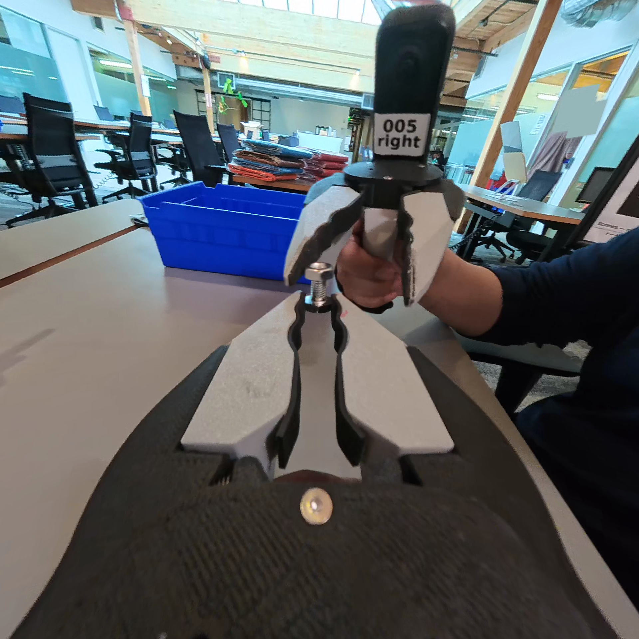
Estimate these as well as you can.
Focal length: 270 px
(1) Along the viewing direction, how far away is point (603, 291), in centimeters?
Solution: 29.2 centimeters
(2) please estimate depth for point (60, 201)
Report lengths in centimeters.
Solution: 298.0 centimeters
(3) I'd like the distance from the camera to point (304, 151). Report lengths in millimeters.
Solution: 1631 millimeters
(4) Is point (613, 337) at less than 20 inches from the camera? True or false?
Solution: true
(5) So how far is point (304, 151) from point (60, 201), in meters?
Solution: 3.113 meters
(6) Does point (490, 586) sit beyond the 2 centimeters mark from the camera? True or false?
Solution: true
